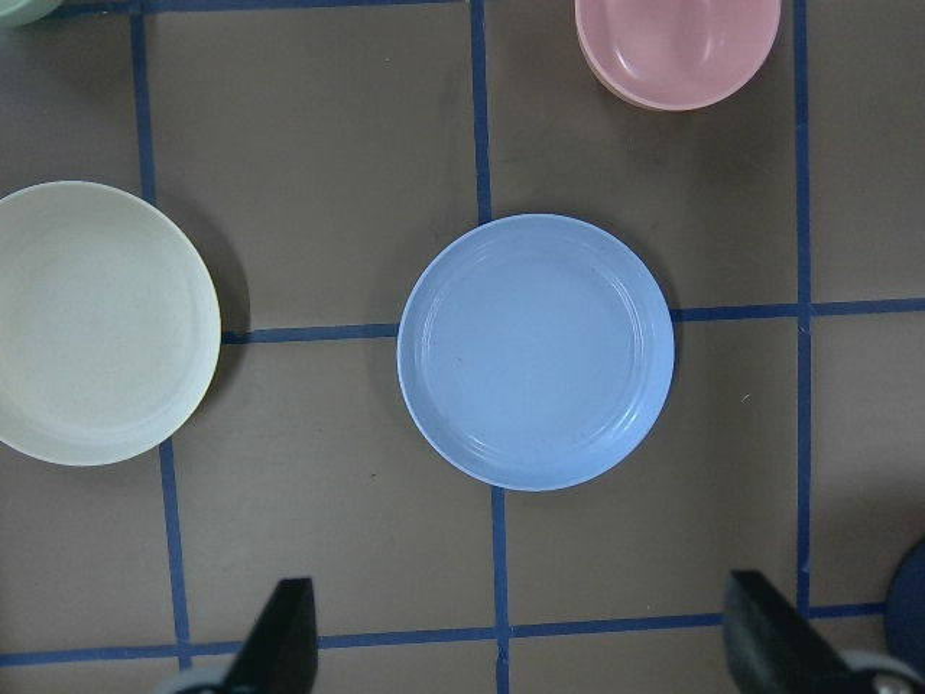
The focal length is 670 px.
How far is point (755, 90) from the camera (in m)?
0.495
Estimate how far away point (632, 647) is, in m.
0.528
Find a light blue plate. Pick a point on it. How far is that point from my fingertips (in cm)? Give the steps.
Where the fingertips would meet: pixel (514, 589), depth ≈ 16.0 cm
Light blue plate: pixel (535, 353), depth ≈ 50.2 cm
Ahead = object depth - fingertip depth = 50.2 - 16.0 = 34.2 cm
Right of the fingertips ≈ 4.0 cm
Down from the fingertips ≈ -5.3 cm
Total distance = √(ahead² + right² + down²) = √(34.2² + 4.0² + (-5.3)²) = 34.8 cm
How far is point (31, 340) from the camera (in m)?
0.488
